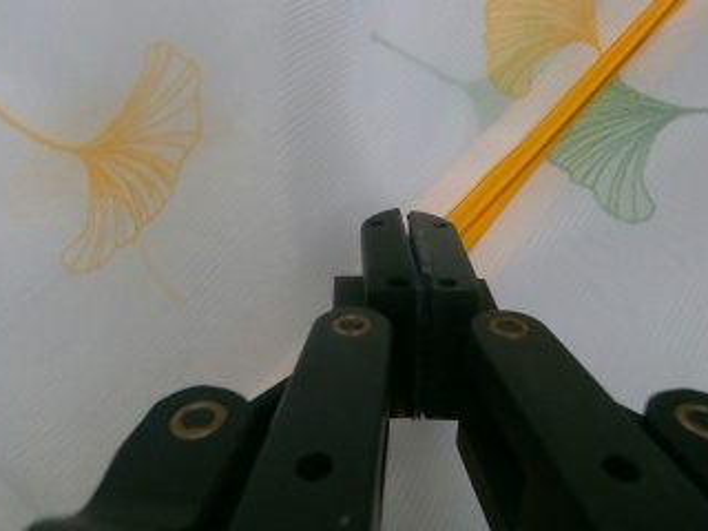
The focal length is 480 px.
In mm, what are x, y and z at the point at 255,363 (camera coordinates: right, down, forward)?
(-23, 23, 115)

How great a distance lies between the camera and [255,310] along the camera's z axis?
0.118 meters

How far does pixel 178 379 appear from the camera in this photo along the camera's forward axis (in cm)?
11.3

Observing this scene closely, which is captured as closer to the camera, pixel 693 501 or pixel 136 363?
pixel 693 501

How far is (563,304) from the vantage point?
118 mm

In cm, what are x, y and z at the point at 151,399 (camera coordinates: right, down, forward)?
(-4.7, 3.1, 11.2)

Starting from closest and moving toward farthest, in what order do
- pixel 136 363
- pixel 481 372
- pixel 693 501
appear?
pixel 693 501
pixel 481 372
pixel 136 363

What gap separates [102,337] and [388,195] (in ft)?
0.257

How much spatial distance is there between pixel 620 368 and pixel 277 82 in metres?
0.114

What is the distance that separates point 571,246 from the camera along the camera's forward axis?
12.3 cm

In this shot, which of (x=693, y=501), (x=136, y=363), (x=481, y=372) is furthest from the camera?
(x=136, y=363)

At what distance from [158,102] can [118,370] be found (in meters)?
0.069

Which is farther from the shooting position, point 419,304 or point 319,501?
point 419,304

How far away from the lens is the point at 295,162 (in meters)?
0.125

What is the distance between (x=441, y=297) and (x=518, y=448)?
27 millimetres

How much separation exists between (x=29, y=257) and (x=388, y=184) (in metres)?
0.091

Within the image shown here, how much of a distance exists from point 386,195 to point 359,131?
0.73 inches

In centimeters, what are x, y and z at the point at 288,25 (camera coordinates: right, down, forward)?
(-1.8, -6.7, 13.3)

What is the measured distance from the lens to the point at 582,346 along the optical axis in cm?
11.6

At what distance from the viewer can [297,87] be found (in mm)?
129

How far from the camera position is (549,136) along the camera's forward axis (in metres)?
0.132

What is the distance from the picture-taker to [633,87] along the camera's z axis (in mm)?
136
